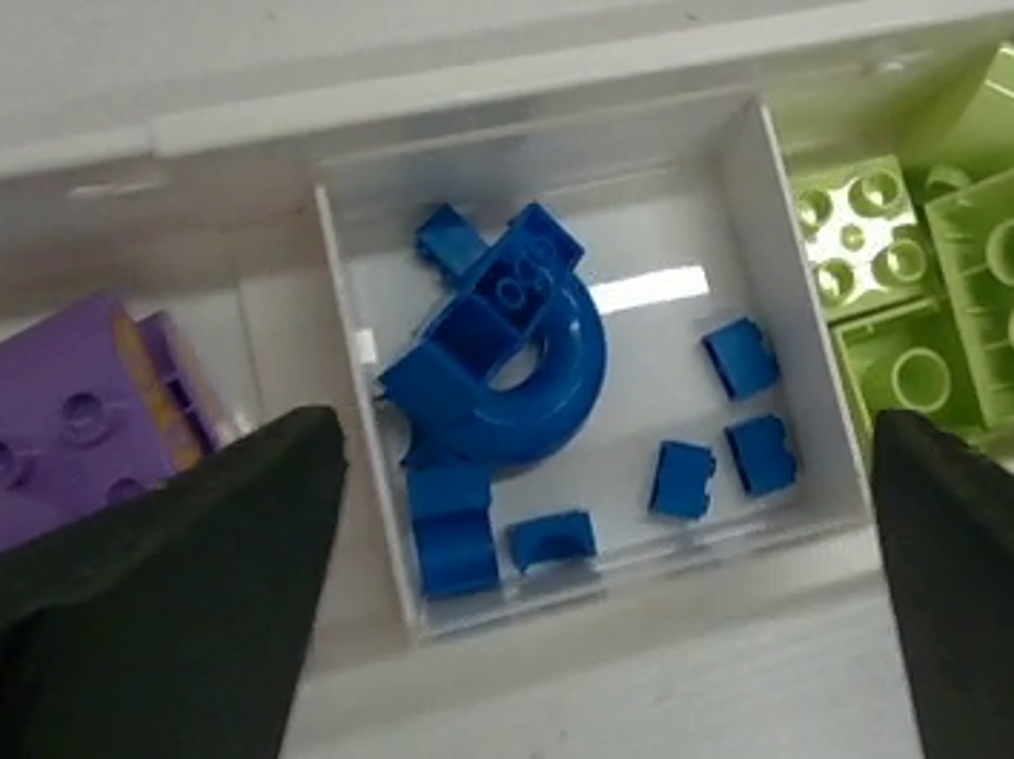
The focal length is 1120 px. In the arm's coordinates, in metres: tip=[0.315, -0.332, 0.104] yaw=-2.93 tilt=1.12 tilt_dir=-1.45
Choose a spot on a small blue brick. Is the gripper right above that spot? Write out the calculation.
Small blue brick: at (688, 465)
Spot straight below the gripper: (564, 480)
Gap right in the image ≈ 0.025 m
Gap up in the image ≈ 0.003 m
Image right, in the arm's axes = (cos(yaw), sin(yaw)) = (cos(-2.93), sin(-2.93)) = (-0.978, -0.210)
Image up, in the arm's axes = (-sin(yaw), cos(yaw)) = (0.210, -0.978)
Move = gap right × image right + gap up × image up = 0.025 × (-0.978, -0.210) + 0.003 × (0.210, -0.978) = (-0.024, -0.008) m
New position = tip + move = (0.315, -0.332) + (-0.024, -0.008) = (0.291, -0.340) m
Length of the move = √((-0.024)² + (-0.008)²) = 0.025 m
Lined up (within 0.02 m)? 0.025 ≥ 0.02, so no
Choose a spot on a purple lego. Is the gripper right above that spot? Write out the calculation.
Purple lego: at (64, 416)
Spot straight below the gripper: (564, 480)
Gap right in the image ≈ -0.086 m
Gap up in the image ≈ 0.007 m
Image right, in the arm's axes = (cos(yaw), sin(yaw)) = (cos(-2.93), sin(-2.93)) = (-0.978, -0.210)
Image up, in the arm's axes = (-sin(yaw), cos(yaw)) = (0.210, -0.978)
Move = gap right × image right + gap up × image up = -0.086 × (-0.978, -0.210) + 0.007 × (0.210, -0.978) = (0.086, 0.011) m
New position = tip + move = (0.315, -0.332) + (0.086, 0.011) = (0.401, -0.321) m
Length of the move = √(0.086² + 0.011²) = 0.087 m
Lined up (within 0.02 m)? 0.087 ≥ 0.02, so no
